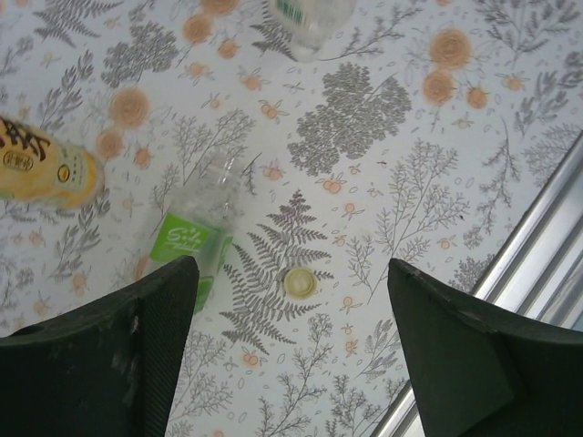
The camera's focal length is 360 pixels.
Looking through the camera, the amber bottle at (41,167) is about 0.268 metres away.
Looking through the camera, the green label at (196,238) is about 0.291 metres away.
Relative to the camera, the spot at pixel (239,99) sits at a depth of 0.356 metres.
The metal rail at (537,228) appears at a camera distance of 0.336 metres.
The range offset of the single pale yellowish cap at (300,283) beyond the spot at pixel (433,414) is 0.240 metres.
